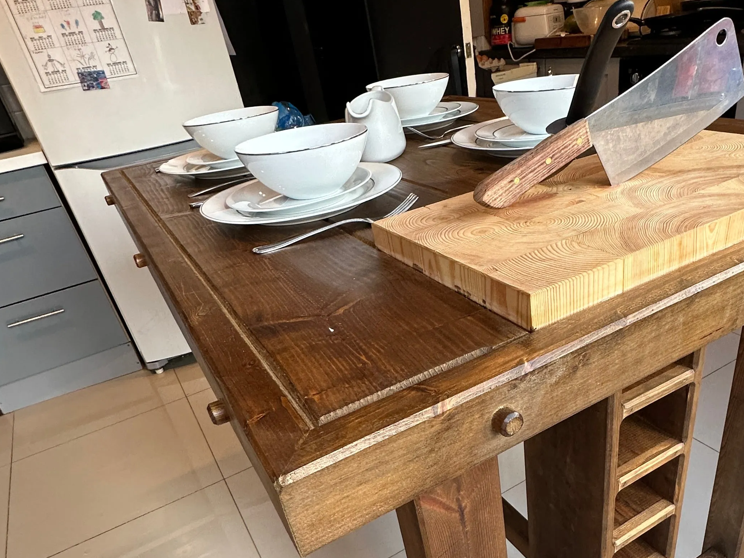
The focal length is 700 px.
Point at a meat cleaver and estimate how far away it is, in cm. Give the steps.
Location: (636, 121)
Edges: (479, 202), (740, 60)
Span in pixels = sqrt((740 - 479)^2 + (202 - 60)^2) = 297 px
Physical span: about 30.2 cm
Depth = focal length * physical span / span in pixels = 700 * 30.2 / 297 = 71.2 cm
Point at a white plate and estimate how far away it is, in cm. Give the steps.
Location: (314, 207)
Edges: (207, 220), (401, 178)
Span in pixels = sqrt((401 - 207)^2 + (220 - 178)^2) = 198 px
Physical span: about 24.8 cm
Depth = focal length * physical span / span in pixels = 700 * 24.8 / 198 = 87.7 cm
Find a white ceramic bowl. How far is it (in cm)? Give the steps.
Location: (305, 159)
Edges: (245, 165), (362, 151)
Span in pixels = sqrt((362 - 245)^2 + (165 - 151)^2) = 118 px
Physical span: about 13.6 cm
Depth = focal length * physical span / span in pixels = 700 * 13.6 / 118 = 80.7 cm
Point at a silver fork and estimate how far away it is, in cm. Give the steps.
Location: (333, 224)
Edges: (253, 253), (416, 201)
Span in pixels = sqrt((416 - 253)^2 + (253 - 201)^2) = 171 px
Physical span: about 20.6 cm
Depth = focal length * physical span / span in pixels = 700 * 20.6 / 171 = 84.3 cm
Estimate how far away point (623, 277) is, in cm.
60.1
